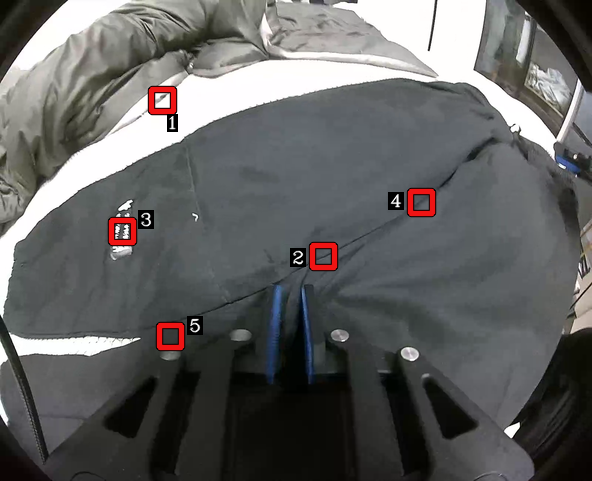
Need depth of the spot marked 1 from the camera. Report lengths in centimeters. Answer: Approximately 41.5 centimetres.
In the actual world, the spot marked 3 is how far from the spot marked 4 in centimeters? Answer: Approximately 29.2 centimetres.
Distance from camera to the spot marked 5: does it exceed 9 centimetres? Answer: Yes.
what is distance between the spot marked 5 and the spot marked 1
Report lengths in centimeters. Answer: Approximately 53.6 centimetres.
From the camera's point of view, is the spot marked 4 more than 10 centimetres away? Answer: Yes.
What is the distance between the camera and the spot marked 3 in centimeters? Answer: Approximately 18.9 centimetres.
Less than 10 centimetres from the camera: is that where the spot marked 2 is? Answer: No.
